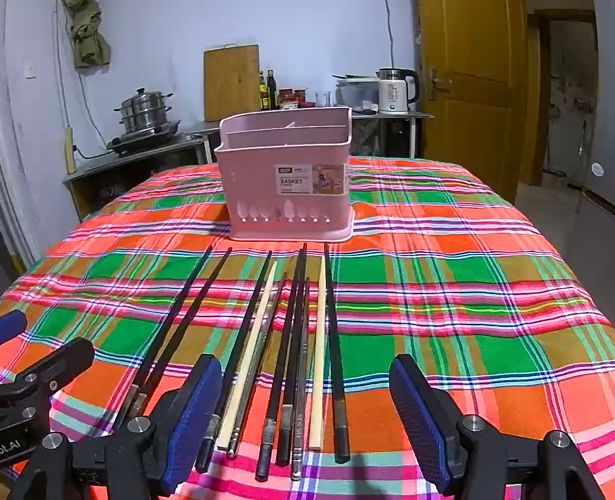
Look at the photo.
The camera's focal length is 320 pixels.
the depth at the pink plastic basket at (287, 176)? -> 329 millimeters.
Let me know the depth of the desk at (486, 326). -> 222 millimeters.
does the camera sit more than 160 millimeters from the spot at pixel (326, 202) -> Yes.
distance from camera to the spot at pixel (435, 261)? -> 301 millimeters.
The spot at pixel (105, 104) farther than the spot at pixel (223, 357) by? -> 1274 millimeters.
